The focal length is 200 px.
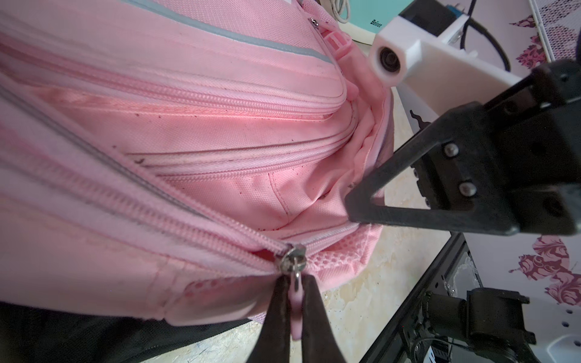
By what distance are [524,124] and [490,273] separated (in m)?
0.70

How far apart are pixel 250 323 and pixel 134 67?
241 mm

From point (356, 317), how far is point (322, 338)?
0.999 ft

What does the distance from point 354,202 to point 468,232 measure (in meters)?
0.06

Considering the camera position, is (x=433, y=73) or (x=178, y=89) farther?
(x=433, y=73)

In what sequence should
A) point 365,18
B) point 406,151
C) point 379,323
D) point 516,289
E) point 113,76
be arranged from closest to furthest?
point 113,76 → point 406,151 → point 379,323 → point 365,18 → point 516,289

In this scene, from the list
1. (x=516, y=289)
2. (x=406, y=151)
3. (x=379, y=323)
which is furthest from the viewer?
(x=516, y=289)

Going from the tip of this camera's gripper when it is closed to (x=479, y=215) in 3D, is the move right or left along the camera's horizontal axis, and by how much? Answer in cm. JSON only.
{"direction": "right", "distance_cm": 9.6}

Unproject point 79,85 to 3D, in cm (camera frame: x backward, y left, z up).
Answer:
(-8.0, 8.4, 3.3)

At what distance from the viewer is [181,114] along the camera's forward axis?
0.327 feet

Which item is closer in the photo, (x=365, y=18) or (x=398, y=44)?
(x=398, y=44)

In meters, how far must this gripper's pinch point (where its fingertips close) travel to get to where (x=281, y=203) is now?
0.04

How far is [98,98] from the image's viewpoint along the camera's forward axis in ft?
0.27

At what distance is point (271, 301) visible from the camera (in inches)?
3.01

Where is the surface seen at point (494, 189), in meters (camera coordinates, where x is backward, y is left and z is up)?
(-0.102, -0.102, -0.007)

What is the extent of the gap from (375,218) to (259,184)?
71mm

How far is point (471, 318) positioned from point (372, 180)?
0.38 meters

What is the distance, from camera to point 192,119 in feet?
0.33

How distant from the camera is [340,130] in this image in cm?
16.4

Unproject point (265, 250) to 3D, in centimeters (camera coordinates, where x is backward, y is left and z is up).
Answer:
(-9.0, 1.2, -3.1)

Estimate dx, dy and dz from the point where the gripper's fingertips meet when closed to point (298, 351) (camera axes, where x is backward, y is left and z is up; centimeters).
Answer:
(-14.5, -0.8, -14.5)

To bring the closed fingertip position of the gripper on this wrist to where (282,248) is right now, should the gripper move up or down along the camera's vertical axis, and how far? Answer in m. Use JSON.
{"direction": "up", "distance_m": 0.021}

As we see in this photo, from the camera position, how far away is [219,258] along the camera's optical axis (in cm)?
8.3

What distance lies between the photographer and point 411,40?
12.5 centimetres

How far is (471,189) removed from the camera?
4.21 inches

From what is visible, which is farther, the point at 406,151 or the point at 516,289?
the point at 516,289

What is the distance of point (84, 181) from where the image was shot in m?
0.06
